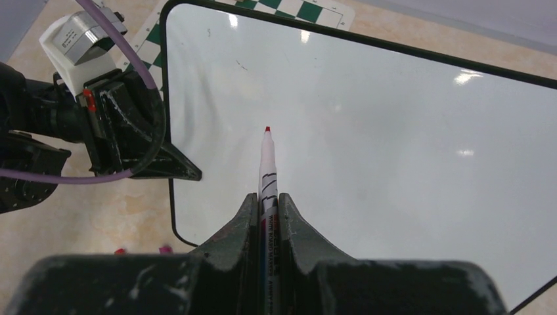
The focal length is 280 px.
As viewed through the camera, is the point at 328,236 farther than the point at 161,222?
No

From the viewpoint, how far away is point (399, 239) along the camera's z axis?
0.299m

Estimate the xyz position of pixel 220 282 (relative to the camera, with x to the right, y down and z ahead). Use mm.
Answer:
(-8, 17, 38)

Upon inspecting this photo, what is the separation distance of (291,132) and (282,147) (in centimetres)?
1.9

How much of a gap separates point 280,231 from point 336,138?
0.589ft

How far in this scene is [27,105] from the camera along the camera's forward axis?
262 millimetres

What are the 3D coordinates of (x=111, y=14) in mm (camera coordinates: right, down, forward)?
(-141, -123, 237)

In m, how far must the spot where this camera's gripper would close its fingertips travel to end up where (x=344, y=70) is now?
0.135

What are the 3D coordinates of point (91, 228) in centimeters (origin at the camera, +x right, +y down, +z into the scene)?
(-27.4, 10.0, 41.2)

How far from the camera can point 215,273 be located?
0.036 metres

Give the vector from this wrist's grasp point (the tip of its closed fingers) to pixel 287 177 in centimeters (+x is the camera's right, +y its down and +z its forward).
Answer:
(1.3, -0.2, 14.8)

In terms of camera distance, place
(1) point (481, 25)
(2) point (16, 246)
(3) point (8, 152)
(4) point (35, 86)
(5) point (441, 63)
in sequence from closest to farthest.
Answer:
(5) point (441, 63) < (3) point (8, 152) < (4) point (35, 86) < (2) point (16, 246) < (1) point (481, 25)

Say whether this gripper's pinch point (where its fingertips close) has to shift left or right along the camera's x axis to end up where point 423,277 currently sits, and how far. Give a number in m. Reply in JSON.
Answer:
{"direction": "right", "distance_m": 0.021}

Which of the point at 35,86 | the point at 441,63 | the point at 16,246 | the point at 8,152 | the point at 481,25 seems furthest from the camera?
the point at 481,25

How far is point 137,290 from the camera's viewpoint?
1.23 inches

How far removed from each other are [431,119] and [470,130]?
3.1 cm

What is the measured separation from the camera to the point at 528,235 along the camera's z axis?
0.844 ft

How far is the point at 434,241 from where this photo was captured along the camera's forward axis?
0.288 meters

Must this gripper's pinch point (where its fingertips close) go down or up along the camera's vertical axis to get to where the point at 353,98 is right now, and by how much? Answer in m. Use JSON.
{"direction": "up", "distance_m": 0.072}

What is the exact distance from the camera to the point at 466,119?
0.224 meters

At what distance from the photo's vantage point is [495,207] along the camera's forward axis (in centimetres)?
25.3

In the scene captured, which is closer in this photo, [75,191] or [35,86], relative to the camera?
[35,86]

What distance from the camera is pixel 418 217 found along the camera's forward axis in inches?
11.02

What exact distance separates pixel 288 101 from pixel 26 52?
1.716ft

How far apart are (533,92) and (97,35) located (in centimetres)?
33.0

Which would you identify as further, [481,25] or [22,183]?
[481,25]

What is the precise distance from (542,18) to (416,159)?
41.8 centimetres
